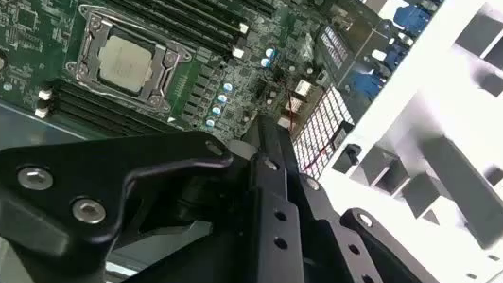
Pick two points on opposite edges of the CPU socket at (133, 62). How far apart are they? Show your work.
Actual size ≈ 8.4 cm
Opposite edges: (81, 42), (171, 78)
Apparent size = √((171 − 81)² + (78 − 42)²) = 97 px
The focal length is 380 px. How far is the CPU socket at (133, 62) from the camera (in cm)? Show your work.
Distance = focal length × actual size / apparent size = 380 × 8.4 / 97 = 32.9 cm
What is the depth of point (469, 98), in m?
0.361
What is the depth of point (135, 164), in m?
0.093
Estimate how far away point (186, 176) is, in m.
0.107
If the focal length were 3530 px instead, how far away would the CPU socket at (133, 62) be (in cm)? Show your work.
Distance = focal length × actual size / apparent size = 3530 × 8.4 / 97 = 305.7 cm
